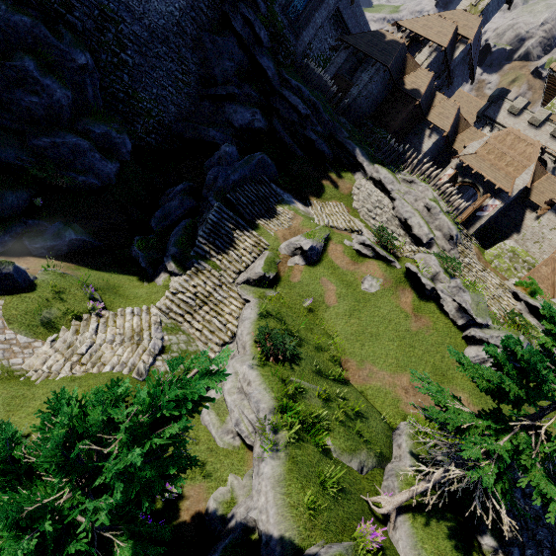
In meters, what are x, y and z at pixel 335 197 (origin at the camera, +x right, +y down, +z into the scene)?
(4.85, -6.80, 26.85)

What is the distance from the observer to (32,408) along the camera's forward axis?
9.28 metres

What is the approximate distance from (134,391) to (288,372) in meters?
5.32

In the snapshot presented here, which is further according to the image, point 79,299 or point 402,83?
point 402,83

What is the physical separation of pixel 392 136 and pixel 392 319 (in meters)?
22.9

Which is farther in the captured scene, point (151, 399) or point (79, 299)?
point (79, 299)

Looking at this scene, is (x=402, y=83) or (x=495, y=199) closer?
(x=495, y=199)

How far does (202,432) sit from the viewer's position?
10.2 metres

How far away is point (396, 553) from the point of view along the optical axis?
8.19m

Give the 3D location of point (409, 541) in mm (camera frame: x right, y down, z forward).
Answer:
(3600, 7231, 8429)

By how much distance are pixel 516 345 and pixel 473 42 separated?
1627 inches

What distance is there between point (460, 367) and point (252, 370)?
6.44m

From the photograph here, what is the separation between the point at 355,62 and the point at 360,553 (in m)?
37.2

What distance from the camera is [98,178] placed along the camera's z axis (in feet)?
63.1

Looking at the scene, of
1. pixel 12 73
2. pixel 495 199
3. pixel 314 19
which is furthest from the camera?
pixel 495 199

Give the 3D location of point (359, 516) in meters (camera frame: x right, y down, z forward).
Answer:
(2.28, 6.63, 8.60)

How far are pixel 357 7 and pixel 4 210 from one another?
45.7 m

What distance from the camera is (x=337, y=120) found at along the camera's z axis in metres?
27.5

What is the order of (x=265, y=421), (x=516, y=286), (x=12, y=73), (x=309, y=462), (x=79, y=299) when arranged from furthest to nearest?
(x=516, y=286)
(x=12, y=73)
(x=79, y=299)
(x=265, y=421)
(x=309, y=462)

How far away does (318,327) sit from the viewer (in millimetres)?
16495

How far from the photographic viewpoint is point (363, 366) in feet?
50.8

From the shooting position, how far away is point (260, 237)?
19.6 meters

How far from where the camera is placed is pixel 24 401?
373 inches
